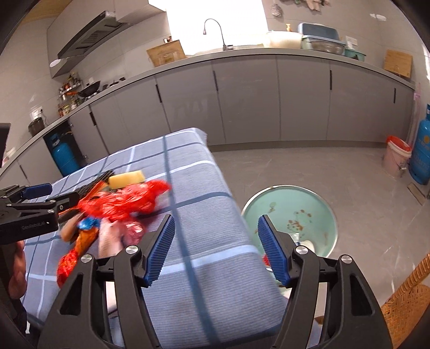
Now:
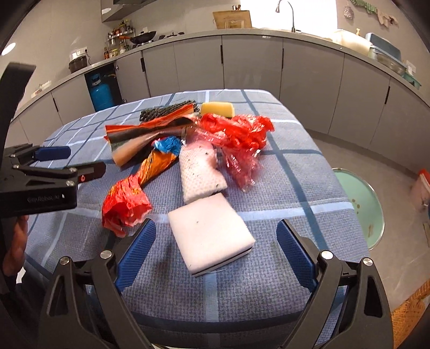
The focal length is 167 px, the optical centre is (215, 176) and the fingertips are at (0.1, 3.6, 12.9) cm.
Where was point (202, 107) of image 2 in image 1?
[110, 182]
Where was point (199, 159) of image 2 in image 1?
[106, 233]
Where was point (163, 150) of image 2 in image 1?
[86, 228]
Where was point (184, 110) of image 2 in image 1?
[98, 187]
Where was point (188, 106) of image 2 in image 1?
[99, 184]
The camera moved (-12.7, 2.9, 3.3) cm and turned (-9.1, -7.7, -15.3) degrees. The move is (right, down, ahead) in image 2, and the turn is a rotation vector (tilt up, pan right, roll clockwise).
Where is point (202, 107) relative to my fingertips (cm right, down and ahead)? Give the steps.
In image 1: (110, 182)
Lens distortion: too large to triangulate
Estimated depth ≈ 24.7 cm
Right of the camera ≈ -2.0 cm
Down from the camera ≈ -10.9 cm
From the fingertips = (right, down, depth) − fingertips = (-2.0, -10.9, 24.7) − (0.1, 3.6, 12.9) = (-2.1, -14.5, 11.8) cm
Between the fingers? no
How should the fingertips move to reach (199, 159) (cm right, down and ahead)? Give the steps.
In image 1: (106, 233)
Lens distortion: too large to triangulate
Estimated depth ≈ 19.4 cm
Right of the camera = (x − centre x) × depth ÷ focal length = (199 − 215) × 19.4 ÷ 167 = -1.9 cm
Down from the camera = (y − centre y) × depth ÷ focal length = (159 − 176) × 19.4 ÷ 167 = -2.0 cm
From the fingertips = (right, down, depth) − fingertips = (-1.9, -2.0, 19.4) − (0.1, 3.6, 12.9) = (-2.0, -5.6, 6.5) cm
Between the fingers? no
